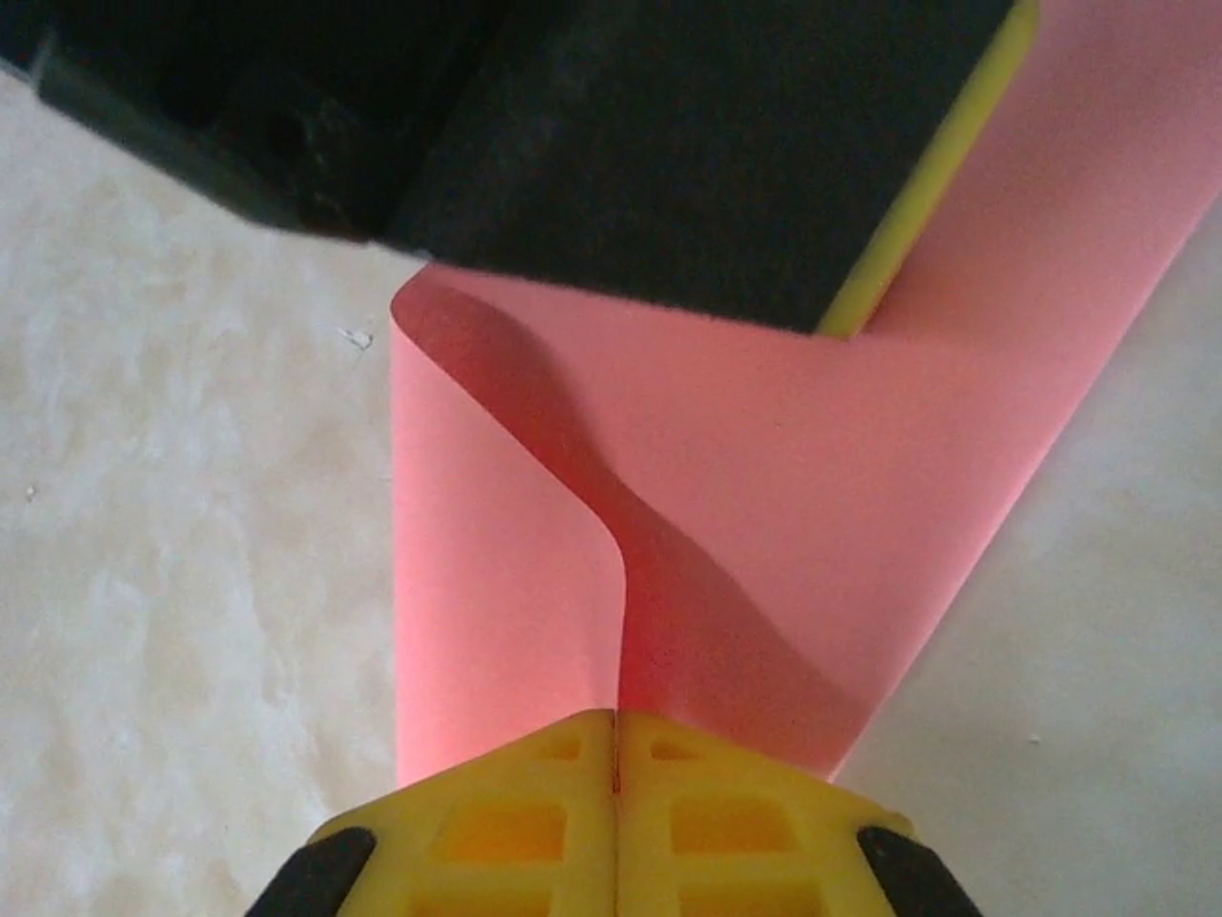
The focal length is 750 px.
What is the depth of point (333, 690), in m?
0.129
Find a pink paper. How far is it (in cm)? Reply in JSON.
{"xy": [760, 505], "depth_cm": 10.2}
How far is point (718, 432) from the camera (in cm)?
10.7
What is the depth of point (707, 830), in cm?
7.1
